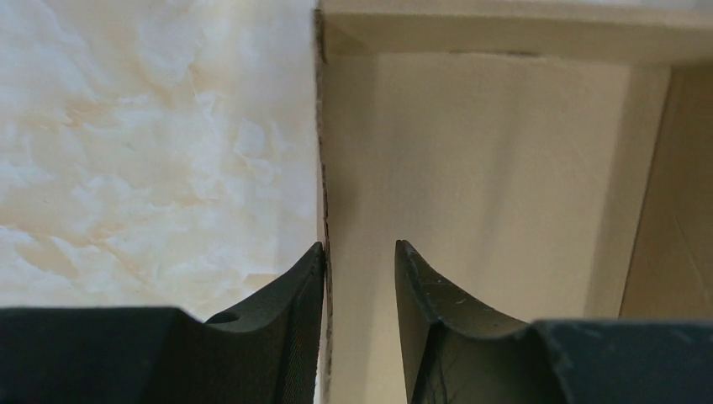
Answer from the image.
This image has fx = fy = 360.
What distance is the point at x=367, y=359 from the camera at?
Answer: 0.206 m
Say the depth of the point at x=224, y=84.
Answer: 0.164 m
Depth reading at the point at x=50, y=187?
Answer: 0.165 m
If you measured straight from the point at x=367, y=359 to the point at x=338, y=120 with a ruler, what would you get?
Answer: 0.133 m
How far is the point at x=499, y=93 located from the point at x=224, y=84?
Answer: 0.131 m
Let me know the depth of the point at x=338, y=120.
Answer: 0.174 m
